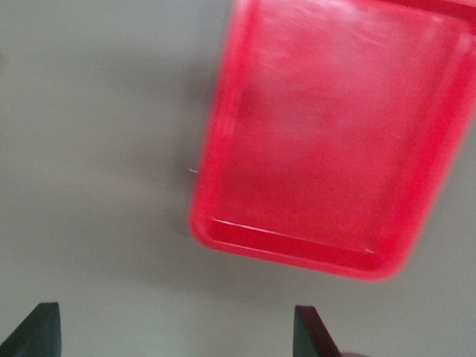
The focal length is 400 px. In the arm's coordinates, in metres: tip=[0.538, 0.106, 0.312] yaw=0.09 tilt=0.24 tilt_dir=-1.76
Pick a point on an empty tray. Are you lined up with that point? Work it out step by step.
Empty tray: at (348, 116)
Where the gripper would land: (212, 135)
Offset right in the image ≈ 0.151 m
Offset up in the image ≈ 0.015 m
Image right, in the arm's axes = (cos(yaw), sin(yaw)) = (cos(0.09), sin(0.09)) = (0.996, 0.090)
Image up, in the arm's axes = (-sin(yaw), cos(yaw)) = (-0.090, 0.996)
Move = offset right × image right + offset up × image up = 0.151 × (0.996, 0.090) + 0.015 × (-0.090, 0.996) = (0.149, 0.029) m
New position = tip + move = (0.538, 0.106) + (0.149, 0.029) = (0.687, 0.135) m
Length of the move = √(0.149² + 0.029²) = 0.152 m
Lined up (within 0.02 m)? 0.152 ≥ 0.02, so no
